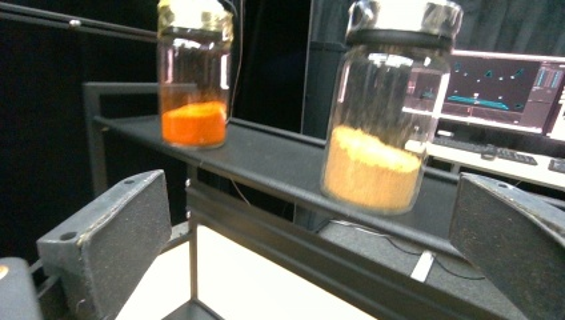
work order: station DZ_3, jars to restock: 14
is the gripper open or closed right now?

the gripper is open, with its two jaws spread apart.

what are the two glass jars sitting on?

they're sitting on a dark shelf.

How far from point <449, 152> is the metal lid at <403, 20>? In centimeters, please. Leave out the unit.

145.2

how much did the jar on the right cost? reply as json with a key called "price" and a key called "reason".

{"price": null, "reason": "can't tell the price from a photo"}

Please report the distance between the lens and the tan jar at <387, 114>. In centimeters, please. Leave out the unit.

12.9

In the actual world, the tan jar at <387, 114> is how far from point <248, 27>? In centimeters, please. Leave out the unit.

135.8

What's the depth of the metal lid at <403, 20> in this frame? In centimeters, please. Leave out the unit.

12.3

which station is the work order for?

station DZ_3

